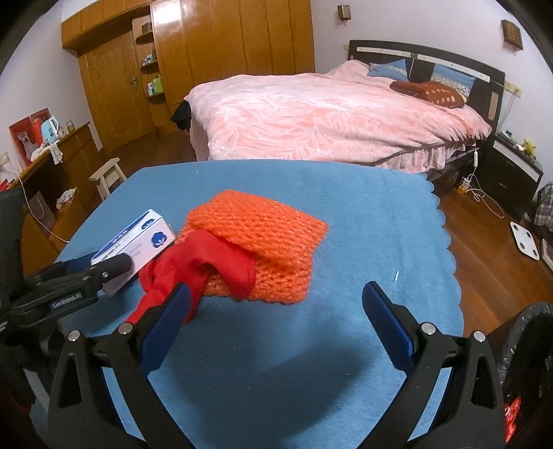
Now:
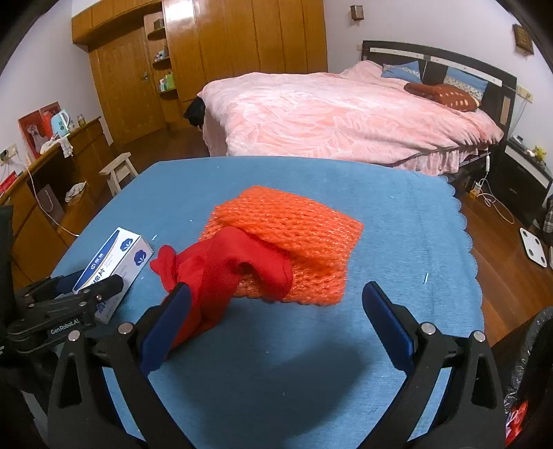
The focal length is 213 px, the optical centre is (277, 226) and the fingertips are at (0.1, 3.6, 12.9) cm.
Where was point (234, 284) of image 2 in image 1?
[202, 283]
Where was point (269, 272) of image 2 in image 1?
[232, 272]
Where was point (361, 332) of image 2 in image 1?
[331, 330]
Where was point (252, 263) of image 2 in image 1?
[213, 263]
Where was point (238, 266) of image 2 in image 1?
[202, 266]
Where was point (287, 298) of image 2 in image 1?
[253, 297]
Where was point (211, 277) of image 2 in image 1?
[181, 277]
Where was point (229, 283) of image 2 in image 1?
[198, 282]
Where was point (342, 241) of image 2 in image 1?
[300, 241]
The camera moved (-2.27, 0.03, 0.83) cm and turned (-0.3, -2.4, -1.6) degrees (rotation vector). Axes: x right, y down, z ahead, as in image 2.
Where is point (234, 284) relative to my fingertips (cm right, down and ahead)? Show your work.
In image 1: (202, 283)
Lens distortion: too large to triangulate
Estimated depth ≈ 14.6 cm
Right of the camera ≈ -3.1 cm
Down from the camera ≈ 4.1 cm
Offset = (right, down, depth) - fingertips = (-3.1, 4.1, 14.6) - (0.1, 3.6, 12.9) = (-3.2, 0.5, 1.7) cm
Between the fingers? no
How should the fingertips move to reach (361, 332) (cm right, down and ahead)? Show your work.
In image 1: (331, 330)
Lens distortion: too large to triangulate
Estimated depth ≈ 13.9 cm
Right of the camera ≈ 6.4 cm
Down from the camera ≈ 8.1 cm
Offset = (right, down, depth) - fingertips = (6.4, 8.1, 13.9) - (0.1, 3.6, 12.9) = (6.3, 4.5, 1.0) cm
Between the fingers? no
